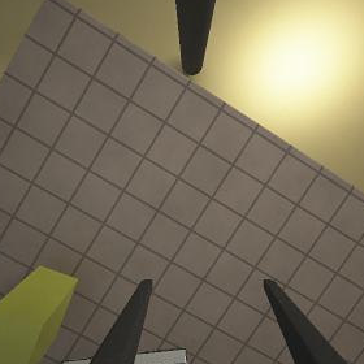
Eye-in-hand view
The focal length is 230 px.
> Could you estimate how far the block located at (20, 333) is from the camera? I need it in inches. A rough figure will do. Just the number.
9
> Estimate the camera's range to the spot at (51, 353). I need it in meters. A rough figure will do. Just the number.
0.31
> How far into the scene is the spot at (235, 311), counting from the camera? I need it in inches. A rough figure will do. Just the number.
12
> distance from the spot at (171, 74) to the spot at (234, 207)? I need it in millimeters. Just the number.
167
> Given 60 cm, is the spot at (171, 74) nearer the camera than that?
Yes
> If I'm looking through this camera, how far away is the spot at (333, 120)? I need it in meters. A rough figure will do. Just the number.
0.96
